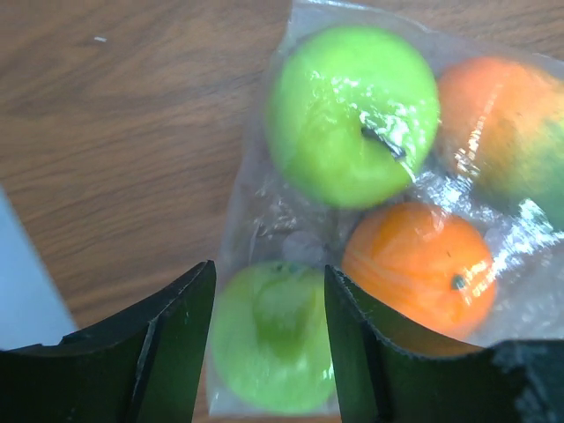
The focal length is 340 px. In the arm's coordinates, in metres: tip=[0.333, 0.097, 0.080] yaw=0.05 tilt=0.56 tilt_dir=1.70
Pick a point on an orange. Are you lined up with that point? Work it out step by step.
Orange: pixel (416, 256)
Going straight down, the gripper lands at: (278, 221)
Error right in the image ≈ 0.064 m
Error up in the image ≈ 0.006 m (measured parallel to the ground, though from here the point appears below the landing spot)
Image right, in the arm's axes = (cos(yaw), sin(yaw)) = (cos(0.05), sin(0.05)) = (0.999, 0.050)
Image up, in the arm's axes = (-sin(yaw), cos(yaw)) = (-0.050, 0.999)
Move = error right × image right + error up × image up = 0.064 × (0.999, 0.050) + 0.006 × (-0.050, 0.999) = (0.064, 0.009) m
Goal = tip + move = (0.333, 0.097) + (0.064, 0.009) = (0.397, 0.106) m
Length of the move = √(0.064² + 0.009²) = 0.065 m
Lined up (within 0.02 m)? 0.065 ≥ 0.02, so no
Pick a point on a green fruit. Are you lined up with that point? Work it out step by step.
Green fruit: pixel (351, 112)
Going straight down, the gripper lands at: (278, 221)
Error right in the image ≈ 0.031 m
Error up in the image ≈ 0.066 m
Image right, in the arm's axes = (cos(yaw), sin(yaw)) = (cos(0.05), sin(0.05)) = (0.999, 0.050)
Image up, in the arm's axes = (-sin(yaw), cos(yaw)) = (-0.050, 0.999)
Move = error right × image right + error up × image up = 0.031 × (0.999, 0.050) + 0.066 × (-0.050, 0.999) = (0.028, 0.067) m
Goal = tip + move = (0.333, 0.097) + (0.028, 0.067) = (0.361, 0.164) m
Length of the move = √(0.028² + 0.067²) = 0.073 m
Lined up (within 0.02 m)? 0.073 ≥ 0.02, so no
